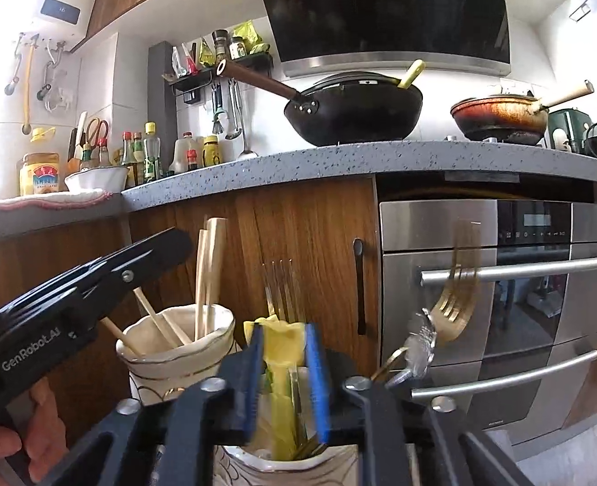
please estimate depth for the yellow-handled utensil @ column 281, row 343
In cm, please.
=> 16.1
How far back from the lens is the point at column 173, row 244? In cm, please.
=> 12.6
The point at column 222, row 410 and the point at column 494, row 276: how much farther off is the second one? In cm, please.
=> 26.1
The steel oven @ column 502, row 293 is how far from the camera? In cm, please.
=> 37.3
